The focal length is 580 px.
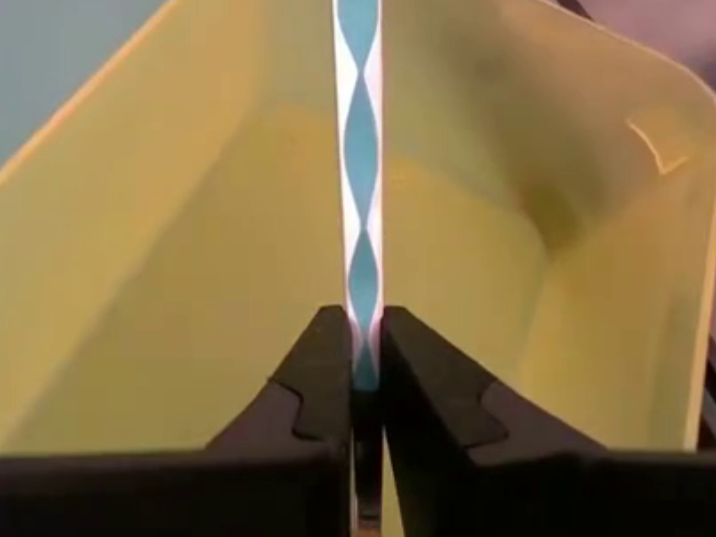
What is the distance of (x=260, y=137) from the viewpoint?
18.6 centimetres

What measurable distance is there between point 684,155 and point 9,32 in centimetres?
21.0

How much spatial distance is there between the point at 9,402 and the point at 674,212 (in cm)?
16.6

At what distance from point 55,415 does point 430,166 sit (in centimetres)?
13.4

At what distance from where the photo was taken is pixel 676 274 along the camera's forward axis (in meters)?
0.133

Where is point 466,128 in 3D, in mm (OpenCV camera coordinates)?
(33, -43, 181)

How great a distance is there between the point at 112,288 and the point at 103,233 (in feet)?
0.071

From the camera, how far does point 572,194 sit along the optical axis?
179 millimetres

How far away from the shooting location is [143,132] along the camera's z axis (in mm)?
132

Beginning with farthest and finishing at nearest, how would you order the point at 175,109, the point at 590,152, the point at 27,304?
the point at 590,152, the point at 175,109, the point at 27,304

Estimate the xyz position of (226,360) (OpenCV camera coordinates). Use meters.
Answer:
(-0.035, 0.024, 0.153)

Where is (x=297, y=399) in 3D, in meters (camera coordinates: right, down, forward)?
(-0.008, 0.016, 0.071)

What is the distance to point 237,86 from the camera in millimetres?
170

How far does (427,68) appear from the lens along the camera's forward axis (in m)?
0.170

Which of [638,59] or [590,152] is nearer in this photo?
[638,59]

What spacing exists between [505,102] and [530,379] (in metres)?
0.079

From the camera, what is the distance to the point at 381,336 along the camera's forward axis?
0.314 feet

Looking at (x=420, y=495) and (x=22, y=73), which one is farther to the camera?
(x=22, y=73)

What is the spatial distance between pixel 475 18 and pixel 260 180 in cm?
7.7

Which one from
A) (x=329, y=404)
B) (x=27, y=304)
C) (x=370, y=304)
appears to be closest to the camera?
(x=329, y=404)

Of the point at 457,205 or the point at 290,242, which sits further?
the point at 457,205

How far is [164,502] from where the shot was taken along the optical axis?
0.114ft

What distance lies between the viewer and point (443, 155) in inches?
7.52
